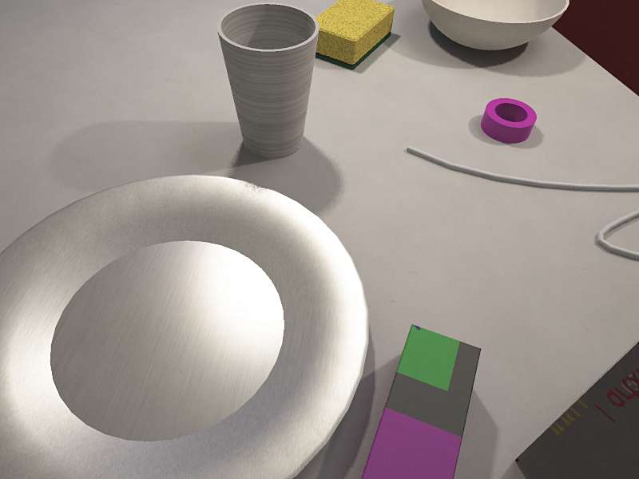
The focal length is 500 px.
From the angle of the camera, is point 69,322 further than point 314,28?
No

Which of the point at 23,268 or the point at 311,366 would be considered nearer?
the point at 311,366

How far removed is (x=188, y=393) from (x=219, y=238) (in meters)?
0.127

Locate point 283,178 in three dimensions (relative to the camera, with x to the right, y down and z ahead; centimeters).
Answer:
(-3.3, -5.5, 44.9)

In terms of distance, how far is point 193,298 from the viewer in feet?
1.171

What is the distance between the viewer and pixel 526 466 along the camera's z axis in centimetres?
28.8

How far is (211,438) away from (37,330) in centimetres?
14.2

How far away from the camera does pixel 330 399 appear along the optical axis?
0.296m

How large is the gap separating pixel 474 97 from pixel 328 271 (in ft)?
0.990

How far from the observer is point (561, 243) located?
410 mm

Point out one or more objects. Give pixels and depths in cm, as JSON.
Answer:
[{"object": "plate", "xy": [176, 335], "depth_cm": 33.7}, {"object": "bowl", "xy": [490, 29], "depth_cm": 54.9}, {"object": "sponge", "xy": [352, 31], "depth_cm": 55.5}]

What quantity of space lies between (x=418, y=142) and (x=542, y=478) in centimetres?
31.1

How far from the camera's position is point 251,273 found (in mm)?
373

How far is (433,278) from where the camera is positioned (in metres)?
0.382

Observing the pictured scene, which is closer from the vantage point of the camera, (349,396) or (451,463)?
(451,463)

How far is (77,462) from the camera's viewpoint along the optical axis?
0.277m

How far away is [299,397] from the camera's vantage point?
0.996 ft

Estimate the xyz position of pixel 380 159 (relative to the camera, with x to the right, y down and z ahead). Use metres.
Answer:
(0.058, -0.076, 0.471)
